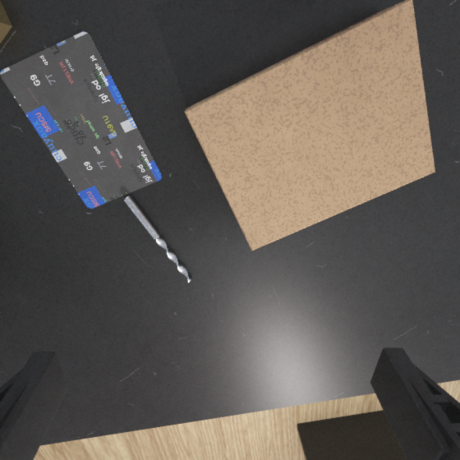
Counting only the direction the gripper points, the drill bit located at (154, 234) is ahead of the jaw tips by 0.114 m.
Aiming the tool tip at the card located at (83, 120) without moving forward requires 0.079 m to the left and 0.059 m up.
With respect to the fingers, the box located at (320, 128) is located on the right.
